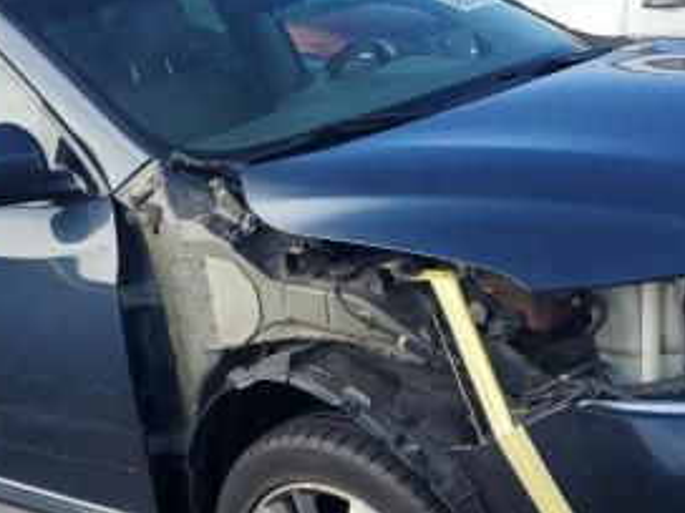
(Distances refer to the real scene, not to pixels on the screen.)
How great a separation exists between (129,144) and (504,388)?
3.76 feet

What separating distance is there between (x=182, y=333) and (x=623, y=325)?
3.45 ft

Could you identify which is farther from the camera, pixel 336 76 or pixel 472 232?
pixel 336 76

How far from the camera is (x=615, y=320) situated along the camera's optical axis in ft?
7.73

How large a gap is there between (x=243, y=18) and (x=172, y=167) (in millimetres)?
761

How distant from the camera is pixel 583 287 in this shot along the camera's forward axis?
229 cm

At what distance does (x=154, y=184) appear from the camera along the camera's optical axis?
9.59 ft

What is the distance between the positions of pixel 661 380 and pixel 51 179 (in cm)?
148

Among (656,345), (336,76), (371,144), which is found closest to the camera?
(656,345)

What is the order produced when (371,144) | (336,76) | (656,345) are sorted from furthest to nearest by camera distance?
(336,76)
(371,144)
(656,345)

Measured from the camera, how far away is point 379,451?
2524mm

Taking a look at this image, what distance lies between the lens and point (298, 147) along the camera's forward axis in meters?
2.99

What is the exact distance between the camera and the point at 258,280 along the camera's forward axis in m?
2.75

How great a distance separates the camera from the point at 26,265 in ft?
10.3

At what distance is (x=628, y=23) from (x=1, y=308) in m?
3.67

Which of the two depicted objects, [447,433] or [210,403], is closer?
[447,433]

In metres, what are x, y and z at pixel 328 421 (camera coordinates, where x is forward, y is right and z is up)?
(2.64, -0.03, -0.34)

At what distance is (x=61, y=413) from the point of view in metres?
3.20

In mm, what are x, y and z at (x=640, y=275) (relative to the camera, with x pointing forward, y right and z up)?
(2258, 518, -34)

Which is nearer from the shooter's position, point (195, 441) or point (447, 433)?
point (447, 433)

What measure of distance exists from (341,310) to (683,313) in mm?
688

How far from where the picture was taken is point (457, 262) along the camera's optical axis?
2410 millimetres

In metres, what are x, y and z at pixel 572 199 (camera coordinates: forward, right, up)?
(2.41, 0.43, 0.10)
